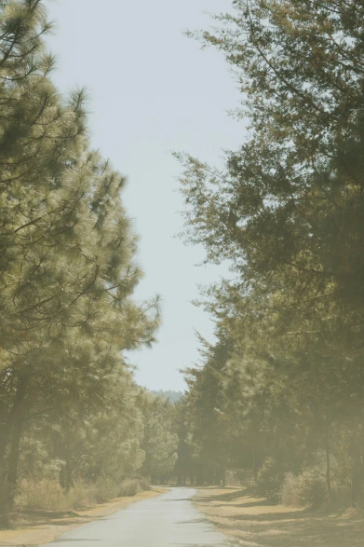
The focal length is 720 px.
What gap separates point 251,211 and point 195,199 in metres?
2.11

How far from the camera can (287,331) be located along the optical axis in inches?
656

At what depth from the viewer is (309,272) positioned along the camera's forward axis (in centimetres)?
1431

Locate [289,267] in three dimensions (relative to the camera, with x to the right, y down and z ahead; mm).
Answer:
(2228, -114, 14781)

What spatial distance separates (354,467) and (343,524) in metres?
4.80

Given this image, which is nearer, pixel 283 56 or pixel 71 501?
pixel 283 56

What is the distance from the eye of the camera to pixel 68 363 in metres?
20.6

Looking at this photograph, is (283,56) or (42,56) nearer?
(42,56)

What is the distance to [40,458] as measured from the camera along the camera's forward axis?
41519 millimetres

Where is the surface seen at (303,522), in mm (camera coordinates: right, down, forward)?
(4755, 9692, 27634)

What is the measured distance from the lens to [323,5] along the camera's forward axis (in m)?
13.9

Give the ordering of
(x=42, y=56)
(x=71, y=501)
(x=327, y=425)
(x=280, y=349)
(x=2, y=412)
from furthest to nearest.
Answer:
(x=71, y=501)
(x=327, y=425)
(x=2, y=412)
(x=280, y=349)
(x=42, y=56)

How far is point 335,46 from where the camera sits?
45.4 feet

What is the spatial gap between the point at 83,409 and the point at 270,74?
47.4 ft

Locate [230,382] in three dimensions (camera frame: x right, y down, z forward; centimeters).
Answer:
(274, 616, 4037)

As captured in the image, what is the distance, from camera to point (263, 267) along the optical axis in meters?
14.6

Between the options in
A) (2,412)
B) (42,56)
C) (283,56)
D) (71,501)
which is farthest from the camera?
(71,501)

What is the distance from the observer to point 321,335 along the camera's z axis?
16037mm

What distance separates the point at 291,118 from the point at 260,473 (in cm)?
3781

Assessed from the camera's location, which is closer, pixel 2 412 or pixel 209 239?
pixel 209 239

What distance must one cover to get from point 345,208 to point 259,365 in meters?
15.1

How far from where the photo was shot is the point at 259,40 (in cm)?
1454

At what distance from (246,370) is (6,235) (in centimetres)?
2131
